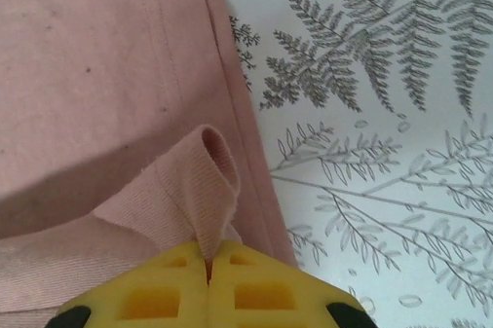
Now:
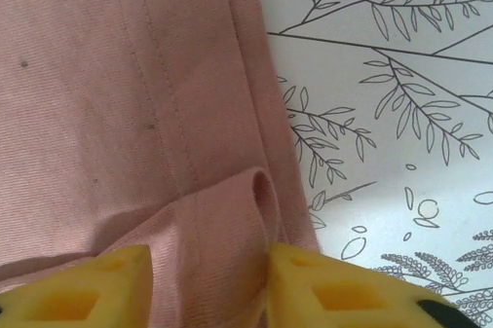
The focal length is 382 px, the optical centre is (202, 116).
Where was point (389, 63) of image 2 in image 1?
[333, 198]
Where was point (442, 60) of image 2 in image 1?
[369, 199]
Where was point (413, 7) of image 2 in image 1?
[347, 164]
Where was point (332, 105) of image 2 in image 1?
[297, 223]
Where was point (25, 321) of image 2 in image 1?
on the gripper
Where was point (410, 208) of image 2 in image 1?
hidden
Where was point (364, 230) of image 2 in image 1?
hidden
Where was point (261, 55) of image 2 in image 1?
[251, 187]
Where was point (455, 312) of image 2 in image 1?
on the gripper
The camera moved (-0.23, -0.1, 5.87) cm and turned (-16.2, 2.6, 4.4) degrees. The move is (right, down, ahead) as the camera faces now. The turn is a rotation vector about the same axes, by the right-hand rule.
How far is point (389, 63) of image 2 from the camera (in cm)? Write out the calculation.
In image 1: (333, 198)
Lens distortion: small
Without the rotation = (333, 198) rotated by (16.2, -2.6, -4.4) degrees = (313, 79)
Parallax in x = 313 - 389 = -76 px
Pixels from centre = 313 - 202 = 111 px
Depth = (focal length * move right - pixels from centre * move ahead) / parallax = (382 * (-0.23) - 111 * 5.87) / (-76) = (-87.86 - 651.57) / (-76) = -739.43 / (-76) = 9.7 cm
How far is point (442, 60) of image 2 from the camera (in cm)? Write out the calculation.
In image 1: (369, 199)
Lens distortion: small
Without the rotation = (369, 199) rotated by (16.2, -2.6, -4.4) degrees = (348, 77)
Parallax in x = 348 - 442 = -94 px
Pixels from centre = 348 - 202 = 146 px
Depth = (focal length * move right - pixels from centre * move ahead) / parallax = (382 * (-0.23) - 146 * 5.87) / (-94) = (-87.86 - 857.02) / (-94) = -944.88 / (-94) = 10.1 cm
